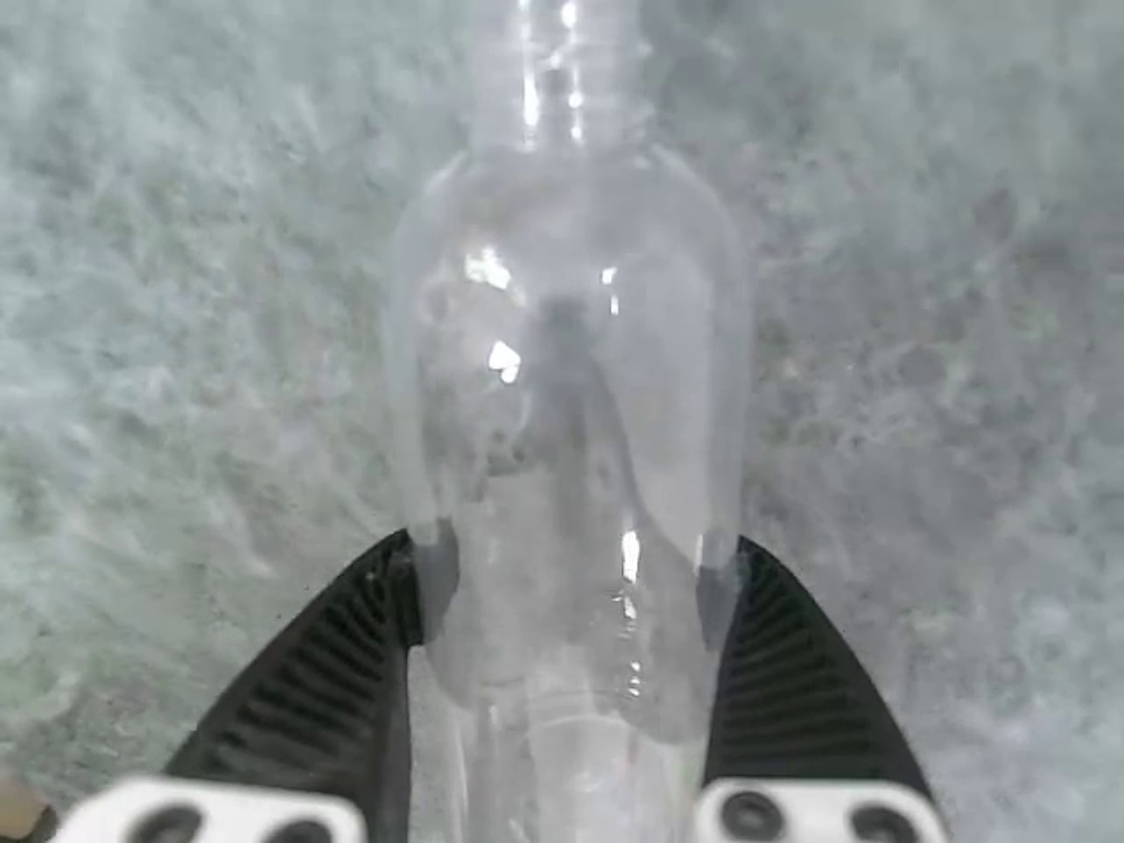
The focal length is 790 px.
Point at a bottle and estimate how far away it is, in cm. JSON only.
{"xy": [568, 325], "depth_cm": 11.2}
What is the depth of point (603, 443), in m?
0.120
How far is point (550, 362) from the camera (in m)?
0.114
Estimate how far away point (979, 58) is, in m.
0.104
